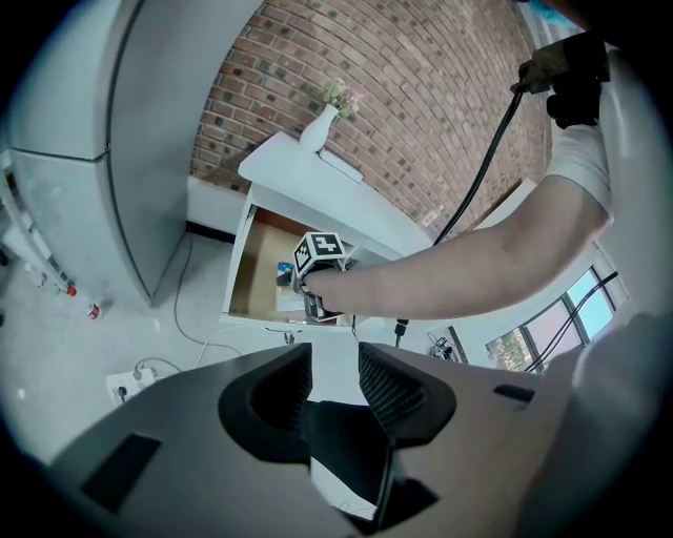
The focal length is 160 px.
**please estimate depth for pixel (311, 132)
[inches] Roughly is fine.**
Relative to the camera, pixel (311, 132) sits at a depth of 22 in.

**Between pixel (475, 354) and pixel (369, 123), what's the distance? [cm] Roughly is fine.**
From pixel (475, 354) to pixel (369, 123) it is 355 cm.

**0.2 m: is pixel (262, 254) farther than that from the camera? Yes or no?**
Yes

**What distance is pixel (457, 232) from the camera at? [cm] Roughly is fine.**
The distance between the lens and pixel (457, 232) is 150 cm.

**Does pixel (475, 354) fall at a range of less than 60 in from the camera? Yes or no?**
No

